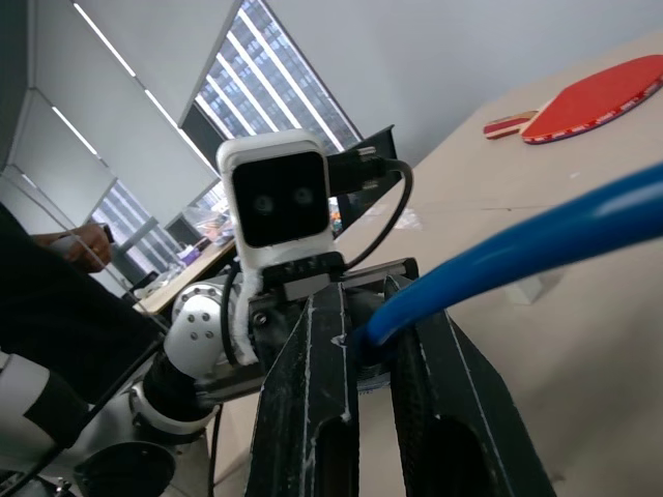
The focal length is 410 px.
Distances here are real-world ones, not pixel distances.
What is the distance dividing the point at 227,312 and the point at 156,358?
8.1 centimetres

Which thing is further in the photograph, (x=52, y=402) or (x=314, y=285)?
(x=52, y=402)

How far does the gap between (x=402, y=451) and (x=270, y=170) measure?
13.0 centimetres

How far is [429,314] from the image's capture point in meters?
0.061

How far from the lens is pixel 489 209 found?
0.434 meters

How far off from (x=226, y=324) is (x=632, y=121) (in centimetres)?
40.7

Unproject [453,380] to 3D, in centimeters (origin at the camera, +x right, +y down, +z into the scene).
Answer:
(1.9, 2.0, 6.2)

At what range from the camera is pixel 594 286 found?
0.248 metres

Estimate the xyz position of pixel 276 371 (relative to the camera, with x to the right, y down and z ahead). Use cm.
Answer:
(-0.8, 2.0, 6.6)

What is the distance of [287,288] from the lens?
18.5 centimetres

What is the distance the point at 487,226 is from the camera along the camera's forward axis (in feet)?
1.334

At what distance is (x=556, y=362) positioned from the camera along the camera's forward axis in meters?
0.223

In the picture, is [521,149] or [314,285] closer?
[314,285]

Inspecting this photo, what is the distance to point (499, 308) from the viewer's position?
290mm

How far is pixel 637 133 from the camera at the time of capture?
359 mm

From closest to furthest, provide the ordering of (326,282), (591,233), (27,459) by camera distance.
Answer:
(591,233)
(326,282)
(27,459)

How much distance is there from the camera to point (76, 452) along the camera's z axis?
0.291 meters

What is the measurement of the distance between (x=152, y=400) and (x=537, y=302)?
279mm

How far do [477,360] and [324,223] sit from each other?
0.436 feet

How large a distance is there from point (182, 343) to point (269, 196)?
0.153 metres

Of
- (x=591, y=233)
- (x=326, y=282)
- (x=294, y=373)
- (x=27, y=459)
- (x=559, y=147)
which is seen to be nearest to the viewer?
(x=591, y=233)

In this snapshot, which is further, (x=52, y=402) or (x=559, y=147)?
(x=559, y=147)

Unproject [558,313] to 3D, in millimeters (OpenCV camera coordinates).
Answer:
(143, 40, 250)
